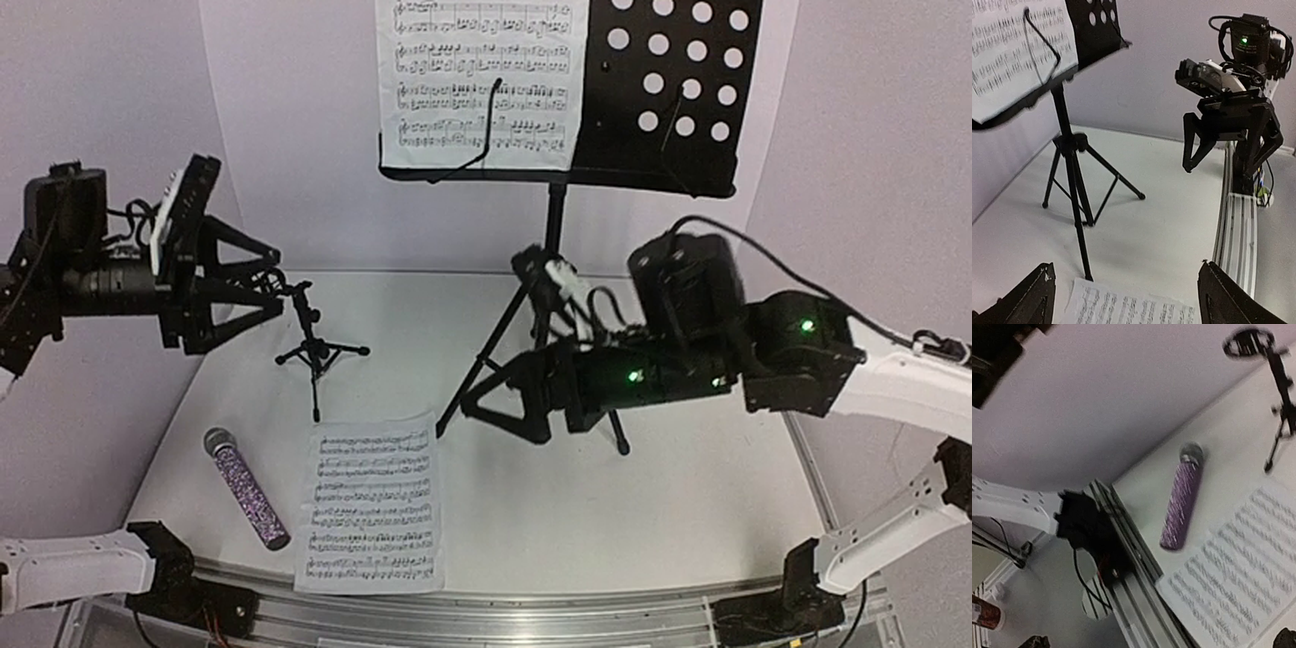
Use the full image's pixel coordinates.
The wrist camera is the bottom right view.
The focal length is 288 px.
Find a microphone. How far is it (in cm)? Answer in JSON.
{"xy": [1182, 506], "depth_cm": 54.6}
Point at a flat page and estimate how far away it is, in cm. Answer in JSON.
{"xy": [1253, 562], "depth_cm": 44.6}
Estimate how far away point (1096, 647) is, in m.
0.485
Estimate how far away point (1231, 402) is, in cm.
68.6
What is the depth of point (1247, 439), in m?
0.591
